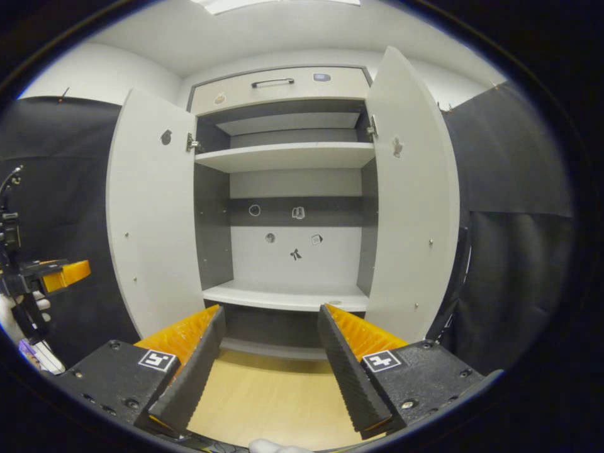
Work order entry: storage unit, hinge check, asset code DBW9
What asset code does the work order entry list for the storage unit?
DBW9
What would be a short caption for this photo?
Gripper facing an open white cabinet
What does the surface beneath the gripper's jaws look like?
Light wood-coloured surface
Is the shoe cabinet at 283,189 in excess of 0.4 m from the lens? Yes or no?
Yes.
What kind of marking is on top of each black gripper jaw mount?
A black-and-white square tag
